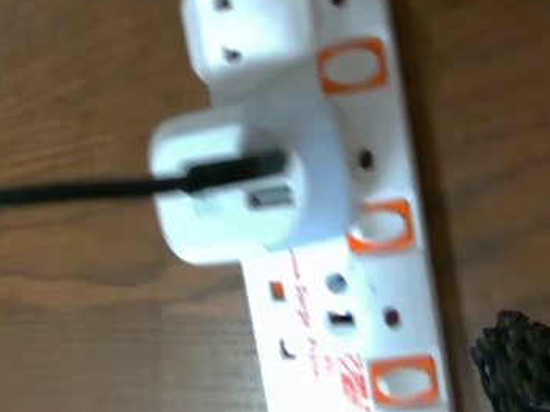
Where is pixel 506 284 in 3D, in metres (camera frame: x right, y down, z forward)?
(0.079, 0.027, 0.191)

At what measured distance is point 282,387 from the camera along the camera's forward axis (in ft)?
0.653

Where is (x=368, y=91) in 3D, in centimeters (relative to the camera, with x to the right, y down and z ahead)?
(3.0, -3.8, 17.4)

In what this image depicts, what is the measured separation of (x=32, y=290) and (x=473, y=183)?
0.230 m

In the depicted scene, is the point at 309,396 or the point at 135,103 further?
the point at 135,103

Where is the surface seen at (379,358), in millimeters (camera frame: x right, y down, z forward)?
(35, 52, 184)

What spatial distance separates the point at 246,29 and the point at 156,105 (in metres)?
0.071

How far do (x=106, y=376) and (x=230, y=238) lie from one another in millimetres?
152

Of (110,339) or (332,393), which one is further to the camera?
(110,339)

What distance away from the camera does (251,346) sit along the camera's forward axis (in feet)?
0.759

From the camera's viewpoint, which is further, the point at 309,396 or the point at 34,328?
the point at 34,328

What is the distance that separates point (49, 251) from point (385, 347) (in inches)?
7.14

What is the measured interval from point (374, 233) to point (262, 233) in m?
0.044

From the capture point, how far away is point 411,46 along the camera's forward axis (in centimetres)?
18.8

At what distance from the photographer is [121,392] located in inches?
10.41

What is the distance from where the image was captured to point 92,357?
26.8 centimetres

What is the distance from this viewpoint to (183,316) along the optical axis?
0.795 ft

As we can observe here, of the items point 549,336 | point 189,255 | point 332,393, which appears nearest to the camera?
point 549,336

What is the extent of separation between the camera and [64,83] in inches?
9.68

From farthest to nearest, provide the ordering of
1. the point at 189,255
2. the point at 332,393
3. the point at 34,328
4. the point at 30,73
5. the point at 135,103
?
the point at 34,328
the point at 30,73
the point at 135,103
the point at 332,393
the point at 189,255

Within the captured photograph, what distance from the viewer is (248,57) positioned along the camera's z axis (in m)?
0.178

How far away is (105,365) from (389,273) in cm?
16.5

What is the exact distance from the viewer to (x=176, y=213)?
16.6 centimetres
